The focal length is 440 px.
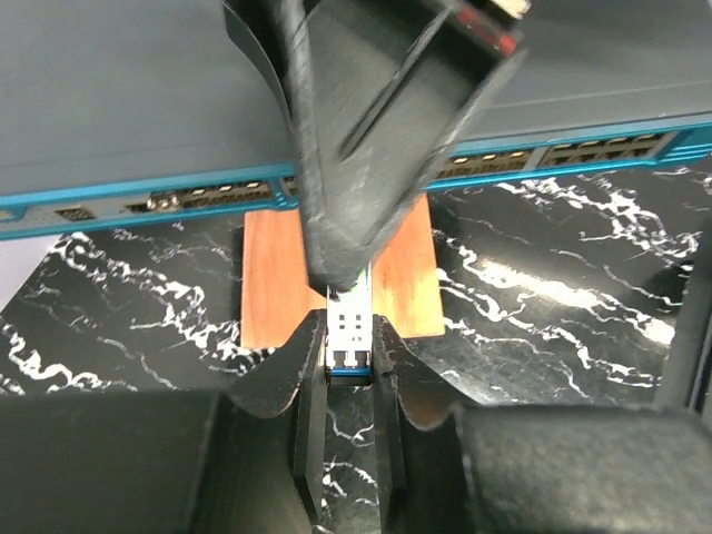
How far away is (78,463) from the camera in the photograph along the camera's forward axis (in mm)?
30

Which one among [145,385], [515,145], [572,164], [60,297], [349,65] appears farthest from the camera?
[60,297]

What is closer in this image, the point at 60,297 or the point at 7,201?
the point at 7,201

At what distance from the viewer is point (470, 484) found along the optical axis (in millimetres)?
41

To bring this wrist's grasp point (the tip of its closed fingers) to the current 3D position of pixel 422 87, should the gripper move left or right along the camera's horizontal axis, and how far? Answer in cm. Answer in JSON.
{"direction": "right", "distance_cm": 2.1}

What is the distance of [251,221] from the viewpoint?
52.5cm

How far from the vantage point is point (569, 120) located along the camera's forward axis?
0.202 metres

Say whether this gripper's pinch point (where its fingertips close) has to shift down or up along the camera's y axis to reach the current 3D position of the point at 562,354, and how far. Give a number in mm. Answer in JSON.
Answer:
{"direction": "down", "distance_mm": 70}

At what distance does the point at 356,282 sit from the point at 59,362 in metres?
0.506

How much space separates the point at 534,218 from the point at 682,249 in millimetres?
169

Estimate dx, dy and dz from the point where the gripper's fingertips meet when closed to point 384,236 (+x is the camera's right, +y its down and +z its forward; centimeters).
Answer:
(0.9, -2.9, -2.9)

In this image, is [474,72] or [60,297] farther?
[60,297]

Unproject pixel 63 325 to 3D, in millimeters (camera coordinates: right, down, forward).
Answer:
(-346, 64, 506)

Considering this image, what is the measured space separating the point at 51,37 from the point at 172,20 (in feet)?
0.222

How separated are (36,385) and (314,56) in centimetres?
53.6

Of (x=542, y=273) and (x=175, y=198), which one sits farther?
(x=542, y=273)

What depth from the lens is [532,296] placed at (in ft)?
1.594

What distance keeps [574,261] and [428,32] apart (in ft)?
1.453

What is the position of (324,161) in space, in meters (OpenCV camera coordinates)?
(-0.009, -0.030, 0.119)

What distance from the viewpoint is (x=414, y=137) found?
123mm

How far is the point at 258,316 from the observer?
18.96 inches

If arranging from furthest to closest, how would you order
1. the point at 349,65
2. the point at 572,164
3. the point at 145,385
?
the point at 145,385 > the point at 572,164 > the point at 349,65

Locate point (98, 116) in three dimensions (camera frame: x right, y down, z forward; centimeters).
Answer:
(-13.2, -7.9, 21.9)

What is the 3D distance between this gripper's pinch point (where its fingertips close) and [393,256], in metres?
0.354

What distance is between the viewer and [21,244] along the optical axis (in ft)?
1.674

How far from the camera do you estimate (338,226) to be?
0.118 metres

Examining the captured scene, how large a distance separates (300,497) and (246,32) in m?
0.153
